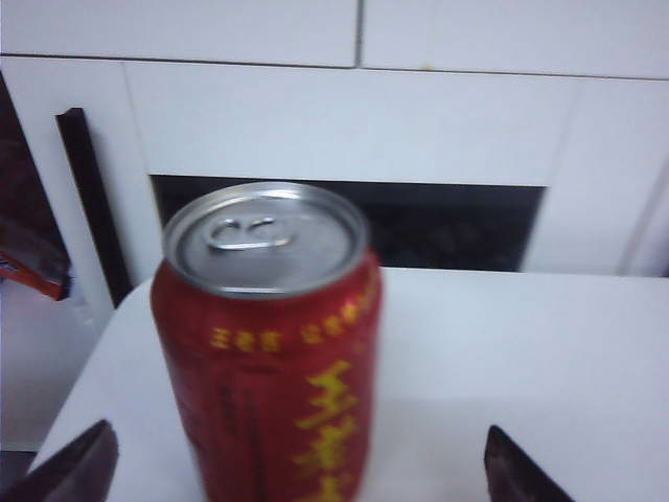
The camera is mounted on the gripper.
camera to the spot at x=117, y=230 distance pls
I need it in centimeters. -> 32.3 cm
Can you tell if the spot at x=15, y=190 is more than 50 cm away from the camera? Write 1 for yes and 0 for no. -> 1
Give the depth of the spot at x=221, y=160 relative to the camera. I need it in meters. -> 0.297 m
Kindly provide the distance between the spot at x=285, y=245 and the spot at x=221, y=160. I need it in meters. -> 0.193 m
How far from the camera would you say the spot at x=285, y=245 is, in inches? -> 4.8 in
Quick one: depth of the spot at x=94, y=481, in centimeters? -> 8.8 cm
